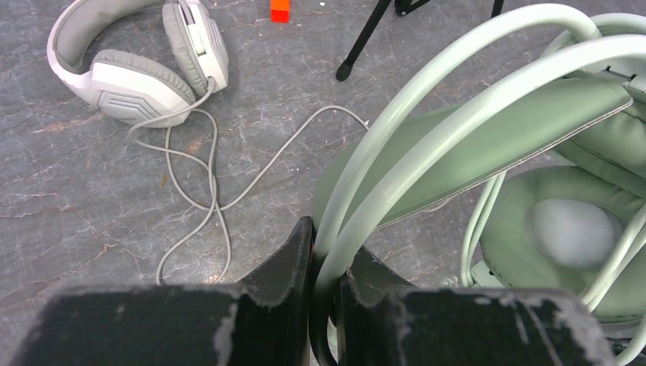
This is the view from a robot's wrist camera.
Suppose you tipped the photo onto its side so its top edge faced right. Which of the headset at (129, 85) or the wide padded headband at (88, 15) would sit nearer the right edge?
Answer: The wide padded headband.
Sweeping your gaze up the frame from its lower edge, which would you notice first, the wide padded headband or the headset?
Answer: The headset.
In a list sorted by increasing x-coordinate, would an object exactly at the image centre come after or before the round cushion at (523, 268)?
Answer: Before.
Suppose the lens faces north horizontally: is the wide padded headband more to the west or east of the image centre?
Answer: West.
